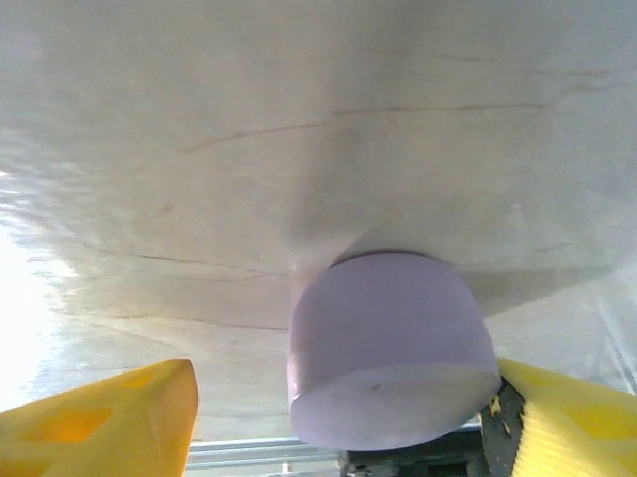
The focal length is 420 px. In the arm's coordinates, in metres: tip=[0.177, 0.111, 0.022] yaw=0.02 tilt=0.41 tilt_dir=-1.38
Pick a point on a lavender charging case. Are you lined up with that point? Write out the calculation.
Lavender charging case: pixel (389, 354)
Where the gripper would land: (335, 380)
Gap right in the picture ≈ 0.009 m
Gap up in the picture ≈ 0.028 m
Picture right, in the arm's axes = (cos(yaw), sin(yaw)) = (cos(0.02), sin(0.02)) = (1.000, 0.020)
Picture up, in the arm's axes = (-sin(yaw), cos(yaw)) = (-0.020, 1.000)
Move = gap right × picture right + gap up × picture up = 0.009 × (1.000, 0.020) + 0.028 × (-0.020, 1.000) = (0.008, 0.028) m
New position = tip + move = (0.177, 0.111) + (0.008, 0.028) = (0.185, 0.139) m
Distance to move = √(0.008² + 0.028²) = 0.029 m
Lined up (within 0.02 m)? 0.029 ≥ 0.02, so no
